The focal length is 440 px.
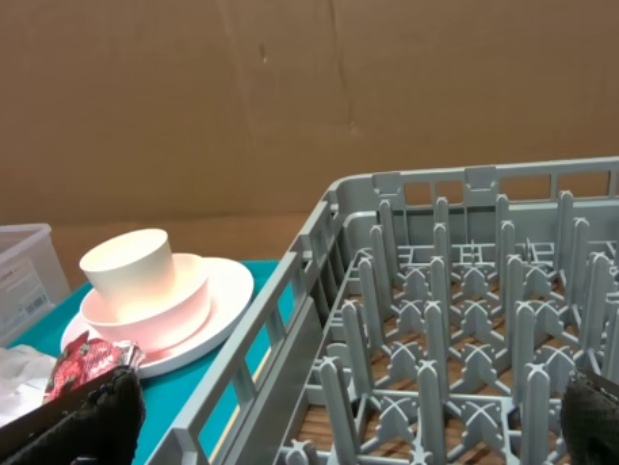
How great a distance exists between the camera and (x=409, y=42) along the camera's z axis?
1.704 ft

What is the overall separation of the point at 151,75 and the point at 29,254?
30.4 cm

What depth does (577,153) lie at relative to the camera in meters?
0.513

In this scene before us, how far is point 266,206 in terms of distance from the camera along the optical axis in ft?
2.258

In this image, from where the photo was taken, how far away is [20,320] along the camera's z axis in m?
0.479

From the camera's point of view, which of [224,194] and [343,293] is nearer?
[343,293]

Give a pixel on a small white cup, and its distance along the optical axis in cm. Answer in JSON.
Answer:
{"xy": [137, 265], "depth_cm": 39.4}

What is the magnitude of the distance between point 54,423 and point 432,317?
245mm

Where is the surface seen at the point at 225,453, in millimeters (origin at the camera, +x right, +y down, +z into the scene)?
(-43, 115, 233)

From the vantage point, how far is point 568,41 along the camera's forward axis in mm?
466

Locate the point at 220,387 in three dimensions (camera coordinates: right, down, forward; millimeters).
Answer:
(-45, 79, 229)

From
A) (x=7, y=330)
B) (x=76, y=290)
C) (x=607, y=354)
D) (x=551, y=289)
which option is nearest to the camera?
(x=607, y=354)

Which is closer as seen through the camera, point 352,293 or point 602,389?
point 602,389

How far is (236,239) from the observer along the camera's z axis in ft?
2.097

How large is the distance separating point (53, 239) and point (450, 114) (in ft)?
2.233

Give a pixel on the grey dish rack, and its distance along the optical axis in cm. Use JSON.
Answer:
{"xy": [531, 326], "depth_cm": 24.2}

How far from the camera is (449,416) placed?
28.4 cm

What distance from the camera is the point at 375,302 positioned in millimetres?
350

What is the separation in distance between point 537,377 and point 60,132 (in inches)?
30.96
